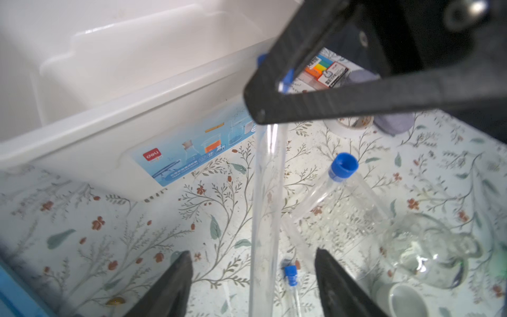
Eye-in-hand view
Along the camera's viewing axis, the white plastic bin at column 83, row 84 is 0.274 m out.
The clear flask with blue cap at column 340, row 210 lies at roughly 0.276 m from the camera.
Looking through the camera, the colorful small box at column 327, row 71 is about 0.405 m away.
